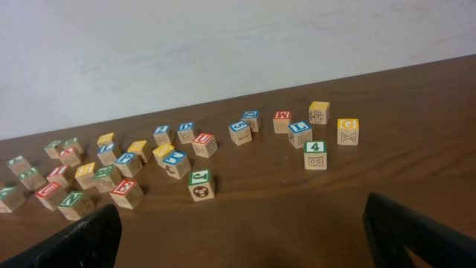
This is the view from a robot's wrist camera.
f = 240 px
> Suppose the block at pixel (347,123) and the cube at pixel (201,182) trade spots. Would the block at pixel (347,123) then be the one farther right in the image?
no
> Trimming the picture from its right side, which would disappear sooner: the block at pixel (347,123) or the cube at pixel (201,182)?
the block
